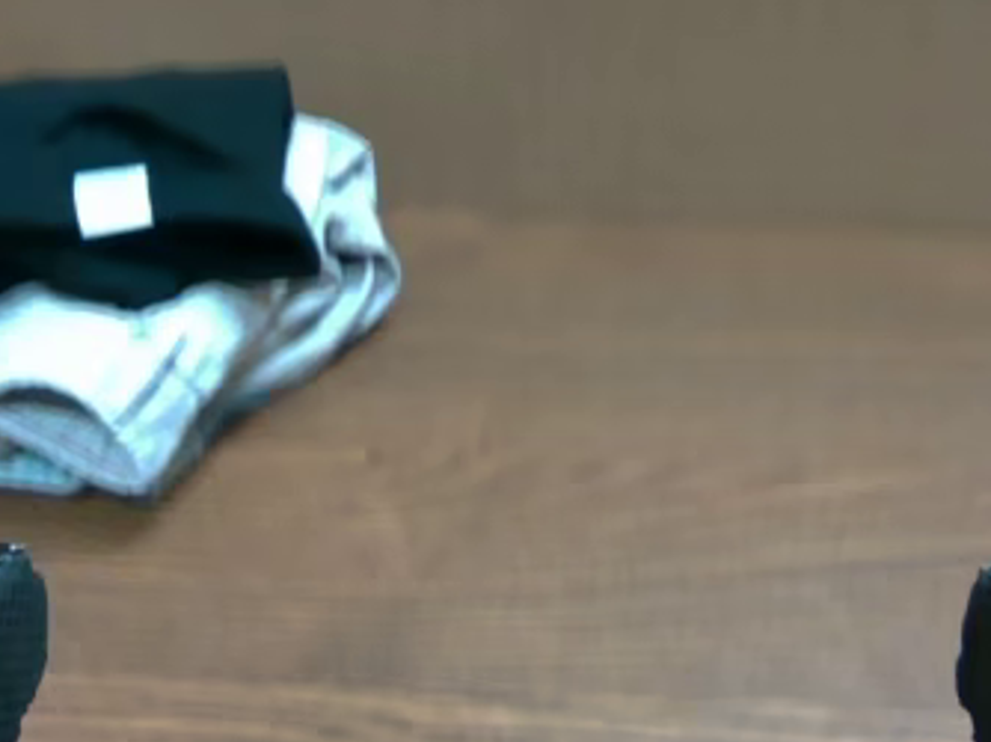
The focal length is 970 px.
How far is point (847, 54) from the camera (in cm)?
56.7
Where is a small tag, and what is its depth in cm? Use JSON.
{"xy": [108, 188], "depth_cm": 36.8}
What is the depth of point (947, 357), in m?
0.483
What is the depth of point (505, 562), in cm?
35.6
